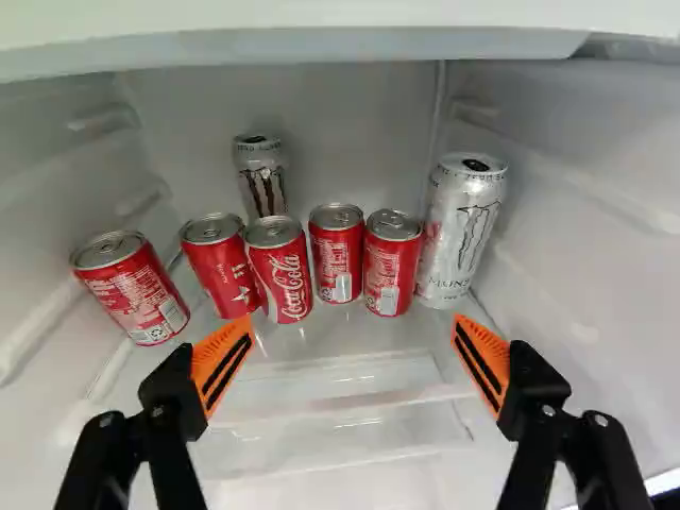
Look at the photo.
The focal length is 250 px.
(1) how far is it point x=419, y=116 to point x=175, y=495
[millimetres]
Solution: ~397 millimetres
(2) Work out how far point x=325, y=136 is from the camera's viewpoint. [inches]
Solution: ~13.1 inches
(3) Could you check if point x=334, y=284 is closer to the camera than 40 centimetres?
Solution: yes
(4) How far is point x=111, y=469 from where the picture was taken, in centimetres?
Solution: ~9.0 centimetres
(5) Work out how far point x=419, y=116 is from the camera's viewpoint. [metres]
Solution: ~0.332 metres
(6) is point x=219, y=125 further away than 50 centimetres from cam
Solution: no
